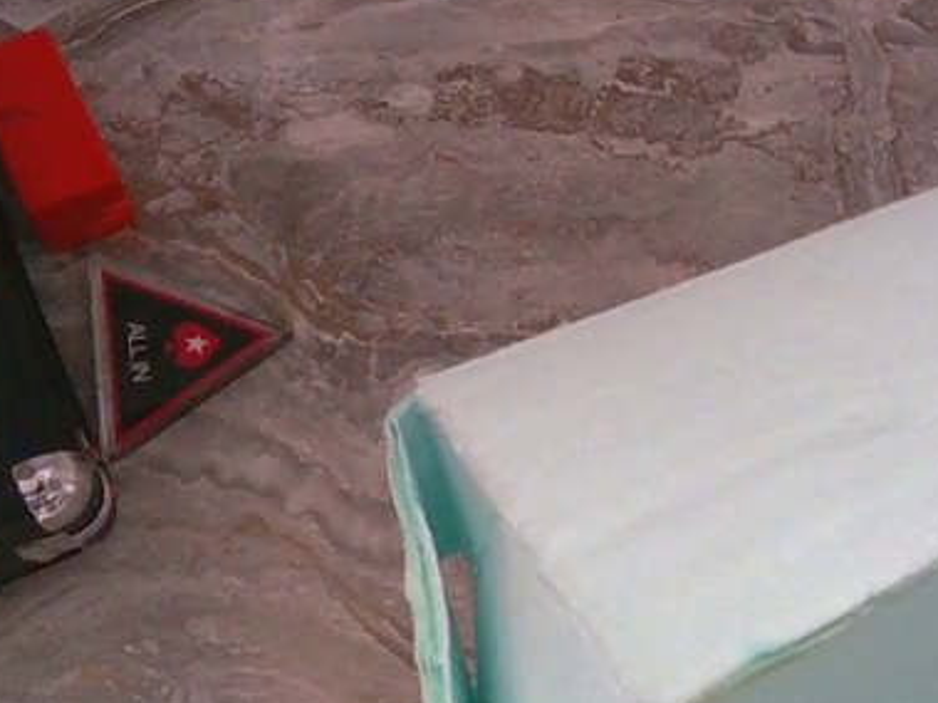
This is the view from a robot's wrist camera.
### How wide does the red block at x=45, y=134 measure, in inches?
approx. 1.2 in

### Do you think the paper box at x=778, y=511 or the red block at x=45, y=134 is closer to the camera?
the paper box

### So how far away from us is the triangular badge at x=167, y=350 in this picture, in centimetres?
approx. 30.8 cm

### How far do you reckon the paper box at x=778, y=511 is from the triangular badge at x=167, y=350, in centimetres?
approx. 27.1 cm

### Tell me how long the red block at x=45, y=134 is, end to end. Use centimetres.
approx. 6.5 cm

